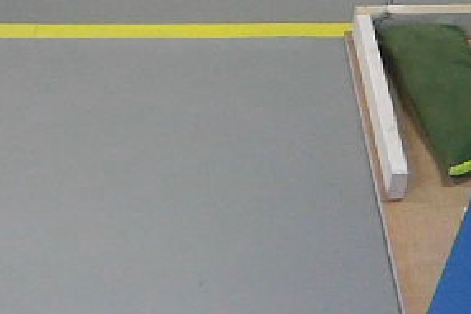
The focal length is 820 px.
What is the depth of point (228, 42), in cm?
202.5
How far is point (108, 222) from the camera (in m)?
1.668
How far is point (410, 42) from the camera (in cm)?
186.4
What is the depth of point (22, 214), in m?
1.677
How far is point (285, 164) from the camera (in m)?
1.756
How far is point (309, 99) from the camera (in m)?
1.874
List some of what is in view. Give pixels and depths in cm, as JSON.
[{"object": "white short side rail", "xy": [377, 88], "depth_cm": 179.4}]
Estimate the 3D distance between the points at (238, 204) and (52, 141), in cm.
43.8
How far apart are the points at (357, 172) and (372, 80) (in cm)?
23.3
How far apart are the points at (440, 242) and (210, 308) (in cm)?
46.8
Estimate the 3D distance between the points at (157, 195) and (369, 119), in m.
0.492
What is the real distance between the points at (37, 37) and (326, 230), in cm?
89.2
